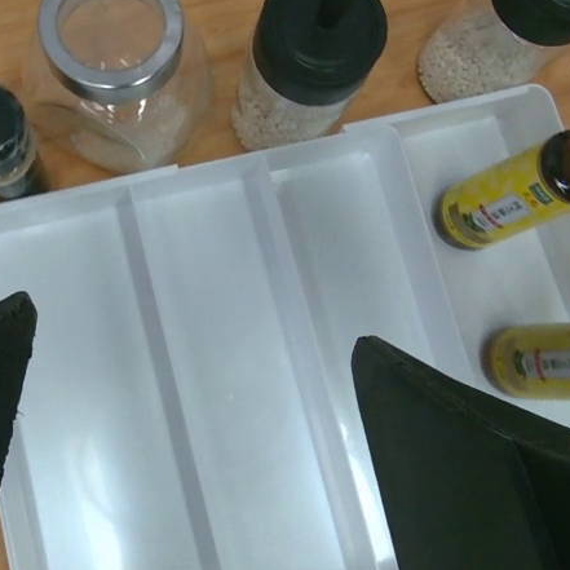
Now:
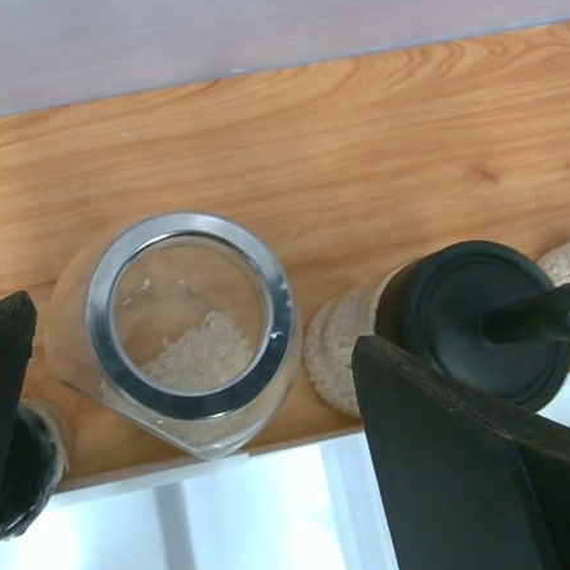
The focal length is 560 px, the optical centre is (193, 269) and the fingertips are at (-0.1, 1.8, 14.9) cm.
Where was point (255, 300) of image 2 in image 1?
[158, 18]
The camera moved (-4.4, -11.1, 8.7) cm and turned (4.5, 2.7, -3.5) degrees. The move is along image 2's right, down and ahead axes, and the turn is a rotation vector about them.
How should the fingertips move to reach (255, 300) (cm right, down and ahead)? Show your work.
Same point in image 1: (158, 18)
Lens distortion: small
With the camera's turn undone = (158, 18) rotated by (-4.5, -2.7, 3.5) degrees = (147, 66)
Disparity in y = 66 - 300 = -234 px
Pixels from centre = 66 - 269 = -203 px
Depth = (focal length × move down - pixels from centre × move ahead) / disparity = (560 × (-11.1) - (-203) × 8.7) / (-234) = (-6216 - (-1766.1)) / (-234) = -4449.9 / (-234) = 19.0 cm
Right of the camera = (x - centre x) × depth / focal length = (255 - 193) × 19.0 / 560 = 2.1 cm
Down from the camera = (y - centre y) × depth / focal length = (300 - 269) × 19.0 / 560 = 1.1 cm
From the fingertips = (right, down, depth) - fingertips = (2.1, 1.1, 19.0) - (-0.1, 1.8, 14.9) = (2.2, -0.7, 4.1) cm
Would closing now pinch that exact spot? no
